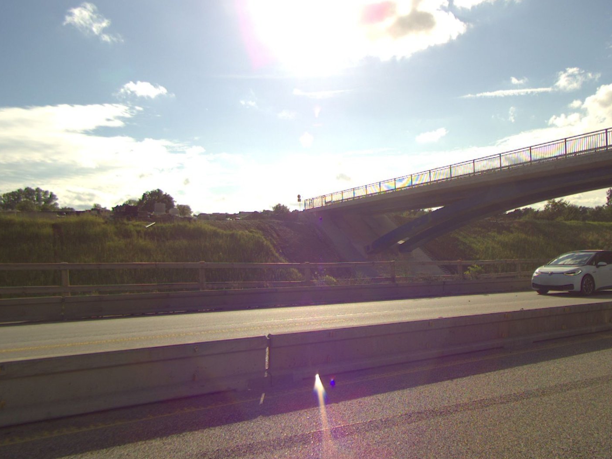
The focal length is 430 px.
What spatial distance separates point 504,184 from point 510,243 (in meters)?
35.8

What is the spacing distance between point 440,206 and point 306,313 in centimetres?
3374

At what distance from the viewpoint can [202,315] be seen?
8.93 m

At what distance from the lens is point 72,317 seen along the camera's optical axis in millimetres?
9639

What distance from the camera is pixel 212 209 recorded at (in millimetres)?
70008

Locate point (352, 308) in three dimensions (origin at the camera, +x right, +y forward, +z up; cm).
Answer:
(113, 1030, -185)

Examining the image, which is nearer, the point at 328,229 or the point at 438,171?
the point at 438,171

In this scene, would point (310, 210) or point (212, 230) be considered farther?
point (310, 210)

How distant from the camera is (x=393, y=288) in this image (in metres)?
14.5

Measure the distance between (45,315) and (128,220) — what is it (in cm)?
3849

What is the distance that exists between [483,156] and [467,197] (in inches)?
213

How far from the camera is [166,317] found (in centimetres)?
923

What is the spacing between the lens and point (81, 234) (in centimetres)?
4169

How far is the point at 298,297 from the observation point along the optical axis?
12.6m

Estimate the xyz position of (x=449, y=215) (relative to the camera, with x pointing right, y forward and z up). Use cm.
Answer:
(1559, 4622, 145)

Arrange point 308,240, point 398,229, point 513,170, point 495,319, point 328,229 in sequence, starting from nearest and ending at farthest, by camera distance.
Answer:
point 495,319
point 513,170
point 398,229
point 308,240
point 328,229

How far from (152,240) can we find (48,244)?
8.77 m

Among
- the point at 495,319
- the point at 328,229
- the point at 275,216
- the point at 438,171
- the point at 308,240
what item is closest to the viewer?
the point at 495,319

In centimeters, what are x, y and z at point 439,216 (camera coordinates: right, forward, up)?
(1348, 4274, 124)

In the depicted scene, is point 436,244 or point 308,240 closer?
point 308,240

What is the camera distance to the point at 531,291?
14101mm

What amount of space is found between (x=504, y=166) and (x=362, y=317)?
3103 centimetres

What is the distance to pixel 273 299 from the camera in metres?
12.3
